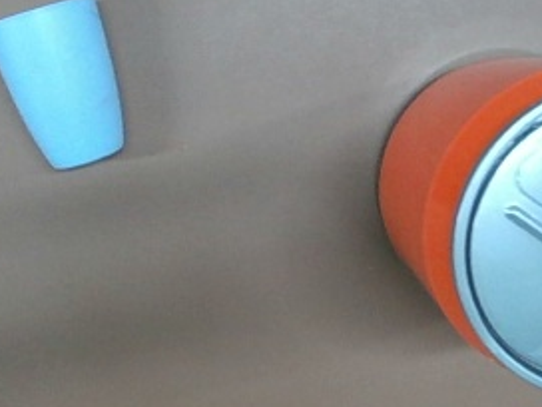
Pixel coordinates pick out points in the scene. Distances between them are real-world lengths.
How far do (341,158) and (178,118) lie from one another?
12.6cm

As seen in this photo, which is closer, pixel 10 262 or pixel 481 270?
pixel 481 270

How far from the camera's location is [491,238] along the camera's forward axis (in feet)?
1.258

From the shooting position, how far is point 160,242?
0.598 metres

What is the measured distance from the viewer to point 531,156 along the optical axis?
14.80 inches

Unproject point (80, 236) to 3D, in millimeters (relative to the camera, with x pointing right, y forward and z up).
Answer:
(-148, 597, -26)

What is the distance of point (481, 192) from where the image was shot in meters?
0.380

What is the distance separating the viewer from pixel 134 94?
1.893 feet

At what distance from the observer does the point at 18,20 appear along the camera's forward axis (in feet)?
1.624

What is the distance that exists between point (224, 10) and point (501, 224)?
0.279 meters

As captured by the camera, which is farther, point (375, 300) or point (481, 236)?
point (375, 300)

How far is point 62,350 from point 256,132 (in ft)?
0.766

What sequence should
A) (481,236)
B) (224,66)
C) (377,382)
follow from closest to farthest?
(481,236) < (224,66) < (377,382)

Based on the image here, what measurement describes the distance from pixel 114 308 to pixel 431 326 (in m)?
0.251

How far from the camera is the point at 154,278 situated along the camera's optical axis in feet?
1.977

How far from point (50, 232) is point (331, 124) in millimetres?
232

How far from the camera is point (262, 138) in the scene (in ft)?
1.910

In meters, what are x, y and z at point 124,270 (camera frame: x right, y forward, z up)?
(-0.115, 0.602, -0.053)

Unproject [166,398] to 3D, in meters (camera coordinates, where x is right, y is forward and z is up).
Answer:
(-0.085, 0.621, -0.158)

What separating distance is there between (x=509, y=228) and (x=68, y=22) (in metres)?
0.305

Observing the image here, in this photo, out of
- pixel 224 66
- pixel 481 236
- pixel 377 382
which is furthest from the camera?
pixel 377 382

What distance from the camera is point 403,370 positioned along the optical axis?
2.020 feet

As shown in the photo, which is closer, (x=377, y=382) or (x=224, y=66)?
(x=224, y=66)
